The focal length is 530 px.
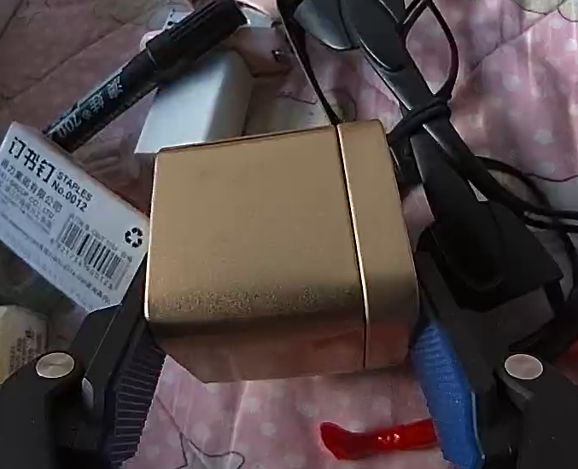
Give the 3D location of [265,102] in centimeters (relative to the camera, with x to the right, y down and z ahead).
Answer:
(-0.9, -4.7, 18.4)

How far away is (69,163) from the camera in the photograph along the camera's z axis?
0.159m

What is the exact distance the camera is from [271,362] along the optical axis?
0.111 meters

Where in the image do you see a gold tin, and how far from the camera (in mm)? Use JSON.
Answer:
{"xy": [278, 245], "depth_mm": 100}

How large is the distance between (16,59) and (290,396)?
0.223m

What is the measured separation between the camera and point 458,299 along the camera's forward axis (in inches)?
4.72

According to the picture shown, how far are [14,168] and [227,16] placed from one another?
0.089m

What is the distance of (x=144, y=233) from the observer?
155 millimetres

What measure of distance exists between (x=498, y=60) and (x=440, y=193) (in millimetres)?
66

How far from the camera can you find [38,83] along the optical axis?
23.0 centimetres

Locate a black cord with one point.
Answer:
(556,215)

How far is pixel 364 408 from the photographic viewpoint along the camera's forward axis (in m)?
0.139

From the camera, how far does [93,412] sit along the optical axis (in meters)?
0.074

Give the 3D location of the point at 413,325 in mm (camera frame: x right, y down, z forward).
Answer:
(24, 18, 100)

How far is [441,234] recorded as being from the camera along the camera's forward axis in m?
0.125

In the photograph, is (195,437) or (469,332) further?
(195,437)

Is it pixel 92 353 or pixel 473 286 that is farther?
pixel 473 286

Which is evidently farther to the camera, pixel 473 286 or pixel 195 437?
pixel 195 437

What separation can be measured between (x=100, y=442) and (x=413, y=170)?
104 mm
